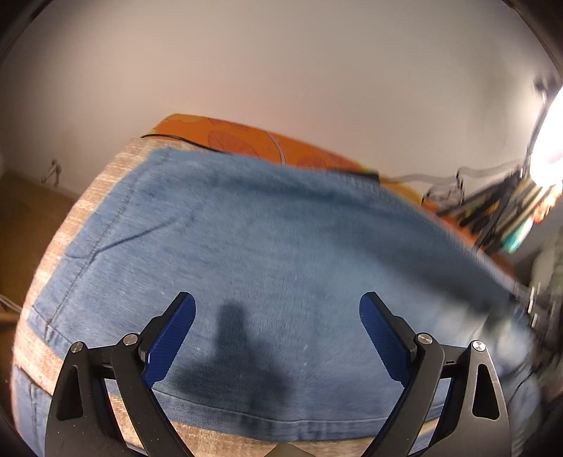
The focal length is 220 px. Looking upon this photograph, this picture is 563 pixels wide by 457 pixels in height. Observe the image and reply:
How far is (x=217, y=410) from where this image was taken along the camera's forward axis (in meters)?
0.092

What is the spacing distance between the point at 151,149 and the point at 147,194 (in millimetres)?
77

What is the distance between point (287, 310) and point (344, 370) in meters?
0.061

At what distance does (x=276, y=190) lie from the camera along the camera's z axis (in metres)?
0.202

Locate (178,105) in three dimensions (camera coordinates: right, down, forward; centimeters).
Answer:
(-15.0, -19.1, 26.1)

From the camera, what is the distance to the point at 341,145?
0.947 feet

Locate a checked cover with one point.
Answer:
(67, 225)

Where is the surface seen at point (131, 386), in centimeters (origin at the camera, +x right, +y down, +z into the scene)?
(-4.4, 4.6, 4.1)

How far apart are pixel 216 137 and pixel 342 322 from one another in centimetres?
24.5

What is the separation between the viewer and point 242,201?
187 mm

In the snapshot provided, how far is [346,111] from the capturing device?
24.6 cm

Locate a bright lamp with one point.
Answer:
[549,141]

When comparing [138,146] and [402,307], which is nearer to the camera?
[402,307]

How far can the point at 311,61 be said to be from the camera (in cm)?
19.9

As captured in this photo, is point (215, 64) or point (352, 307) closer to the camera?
point (352, 307)

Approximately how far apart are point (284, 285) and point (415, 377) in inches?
4.44

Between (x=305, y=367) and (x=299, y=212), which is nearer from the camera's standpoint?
(x=305, y=367)

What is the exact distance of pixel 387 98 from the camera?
21.6cm

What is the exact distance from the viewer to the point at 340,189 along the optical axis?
21.4 centimetres
